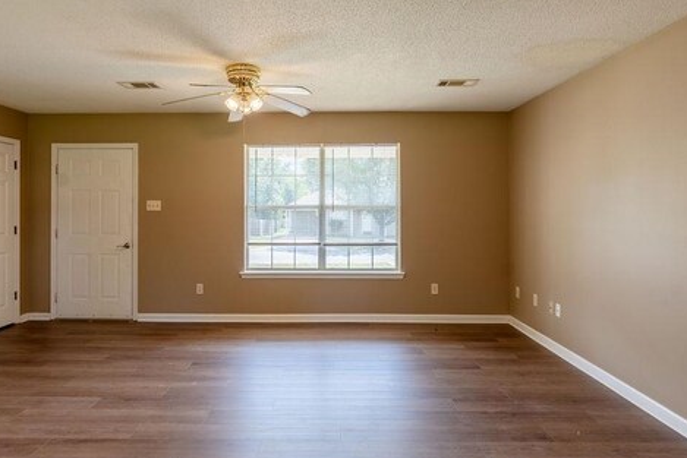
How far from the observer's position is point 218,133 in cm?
498

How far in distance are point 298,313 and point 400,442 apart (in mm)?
2711

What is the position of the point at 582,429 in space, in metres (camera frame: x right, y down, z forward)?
(1.46, 1.23, 2.79)

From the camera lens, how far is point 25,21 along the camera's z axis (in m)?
2.45

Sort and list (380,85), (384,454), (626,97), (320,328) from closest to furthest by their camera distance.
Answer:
(384,454), (626,97), (380,85), (320,328)

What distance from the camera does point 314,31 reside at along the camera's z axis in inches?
106

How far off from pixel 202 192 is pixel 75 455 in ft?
10.4

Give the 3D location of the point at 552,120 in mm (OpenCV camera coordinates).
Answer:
(2002, -1052, 4180)

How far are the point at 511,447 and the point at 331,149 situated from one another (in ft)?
11.7

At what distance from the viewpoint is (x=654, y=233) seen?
296 cm

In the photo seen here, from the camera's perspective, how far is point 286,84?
3.79 m

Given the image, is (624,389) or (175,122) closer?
(624,389)

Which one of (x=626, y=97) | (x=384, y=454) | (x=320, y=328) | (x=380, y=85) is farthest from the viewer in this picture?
(x=320, y=328)

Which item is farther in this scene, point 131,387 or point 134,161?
point 134,161

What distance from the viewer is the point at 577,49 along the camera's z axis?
10.2 feet

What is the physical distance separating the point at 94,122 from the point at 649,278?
5.62m

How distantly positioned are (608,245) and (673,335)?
2.69 ft

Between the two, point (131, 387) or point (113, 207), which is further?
point (113, 207)

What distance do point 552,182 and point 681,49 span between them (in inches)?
66.8

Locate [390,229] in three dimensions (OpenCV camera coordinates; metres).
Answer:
(0.55, -0.01, 5.22)

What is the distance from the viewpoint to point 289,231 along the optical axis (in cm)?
518

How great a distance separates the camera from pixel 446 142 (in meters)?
5.12

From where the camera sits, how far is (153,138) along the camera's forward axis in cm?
495
